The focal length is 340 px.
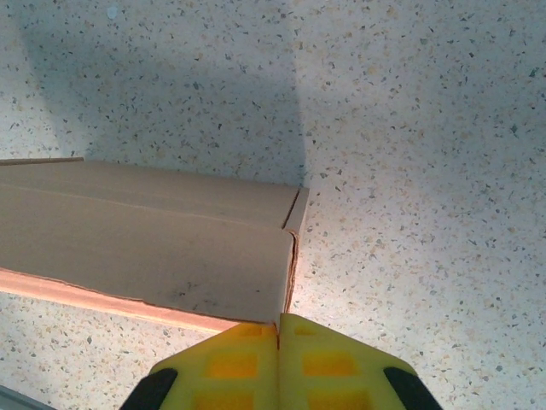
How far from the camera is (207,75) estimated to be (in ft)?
0.680

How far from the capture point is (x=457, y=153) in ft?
0.636

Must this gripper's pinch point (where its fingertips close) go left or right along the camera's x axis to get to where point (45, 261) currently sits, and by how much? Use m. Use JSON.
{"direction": "left", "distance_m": 0.065}

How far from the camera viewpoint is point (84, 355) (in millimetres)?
239

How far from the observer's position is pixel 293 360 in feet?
0.218

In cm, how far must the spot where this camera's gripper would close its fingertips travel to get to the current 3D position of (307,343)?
2.2

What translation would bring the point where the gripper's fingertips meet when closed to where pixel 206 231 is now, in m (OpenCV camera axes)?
(-0.024, -0.027, 0.020)

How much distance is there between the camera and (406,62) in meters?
0.192

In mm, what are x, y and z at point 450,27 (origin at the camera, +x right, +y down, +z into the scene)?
(100, -102, 187)

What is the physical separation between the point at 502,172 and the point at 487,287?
6.9cm

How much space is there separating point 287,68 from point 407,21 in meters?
0.073

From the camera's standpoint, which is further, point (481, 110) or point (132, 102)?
point (132, 102)

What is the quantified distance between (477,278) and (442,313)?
3.0 centimetres

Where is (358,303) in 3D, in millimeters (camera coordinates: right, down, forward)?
(53, 60, 210)

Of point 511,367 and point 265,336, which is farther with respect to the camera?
point 511,367

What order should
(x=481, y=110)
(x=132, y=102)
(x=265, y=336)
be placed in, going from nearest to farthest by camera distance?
(x=265, y=336) < (x=481, y=110) < (x=132, y=102)

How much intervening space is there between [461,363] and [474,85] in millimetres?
167

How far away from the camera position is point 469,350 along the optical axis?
8.04 inches

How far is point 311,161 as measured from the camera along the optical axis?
0.672 feet

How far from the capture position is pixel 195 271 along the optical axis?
95 millimetres

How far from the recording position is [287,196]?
0.564 feet

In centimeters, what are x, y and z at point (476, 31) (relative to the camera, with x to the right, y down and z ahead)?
(11.4, -10.0, 18.6)

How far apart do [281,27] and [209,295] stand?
174 millimetres

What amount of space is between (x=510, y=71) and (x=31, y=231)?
0.786ft

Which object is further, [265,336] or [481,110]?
[481,110]

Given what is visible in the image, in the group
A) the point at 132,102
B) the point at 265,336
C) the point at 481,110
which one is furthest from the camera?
the point at 132,102

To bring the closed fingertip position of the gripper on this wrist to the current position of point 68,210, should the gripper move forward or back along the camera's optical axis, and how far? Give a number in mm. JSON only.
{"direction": "forward", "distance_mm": 22}
